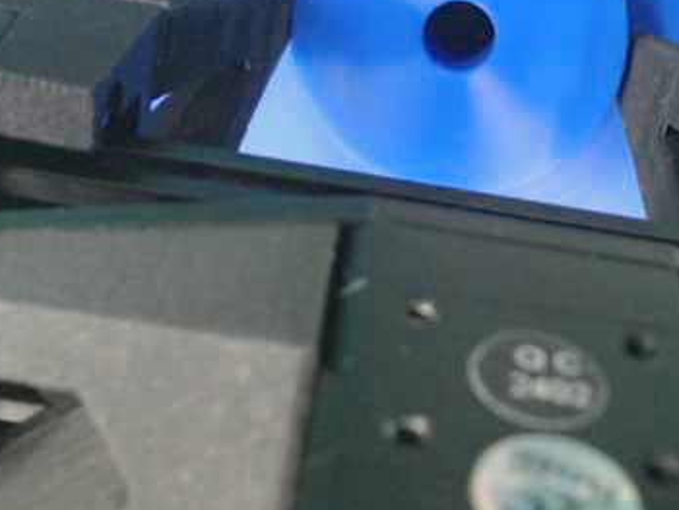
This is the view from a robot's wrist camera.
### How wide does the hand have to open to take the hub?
1.1 centimetres

